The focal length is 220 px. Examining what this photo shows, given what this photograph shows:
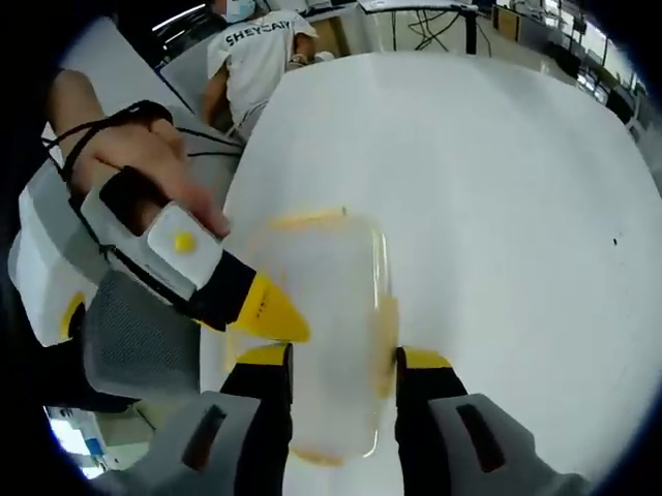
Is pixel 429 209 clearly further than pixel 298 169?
No

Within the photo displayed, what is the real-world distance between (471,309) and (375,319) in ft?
0.294

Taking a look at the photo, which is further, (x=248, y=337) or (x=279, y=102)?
(x=279, y=102)

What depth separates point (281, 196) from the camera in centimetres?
26.4

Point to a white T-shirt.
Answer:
(264,52)

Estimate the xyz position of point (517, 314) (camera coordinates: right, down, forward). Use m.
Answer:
(0.171, 0.061, 0.151)

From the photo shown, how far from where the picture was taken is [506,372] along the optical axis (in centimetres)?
13.7

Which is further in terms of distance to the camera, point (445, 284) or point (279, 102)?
point (279, 102)

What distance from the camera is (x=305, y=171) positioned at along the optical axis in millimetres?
268

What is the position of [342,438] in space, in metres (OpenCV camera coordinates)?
(0.004, 0.185, 0.157)

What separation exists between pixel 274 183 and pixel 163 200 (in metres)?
0.214

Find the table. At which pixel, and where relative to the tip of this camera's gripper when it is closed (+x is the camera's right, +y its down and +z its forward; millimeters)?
[497,186], offset (169, -129, 67)

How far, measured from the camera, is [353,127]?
10.77 inches

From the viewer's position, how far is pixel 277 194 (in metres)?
0.267

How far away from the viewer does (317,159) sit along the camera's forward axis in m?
0.269

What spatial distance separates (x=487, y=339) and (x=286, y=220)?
248 mm

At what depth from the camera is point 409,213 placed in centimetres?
21.3

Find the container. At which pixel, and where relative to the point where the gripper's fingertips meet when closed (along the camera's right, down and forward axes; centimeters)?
(329, 320), offset (-2.0, 1.1, 7.3)

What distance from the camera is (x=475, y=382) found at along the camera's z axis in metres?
0.144

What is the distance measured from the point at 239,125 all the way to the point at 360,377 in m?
0.821
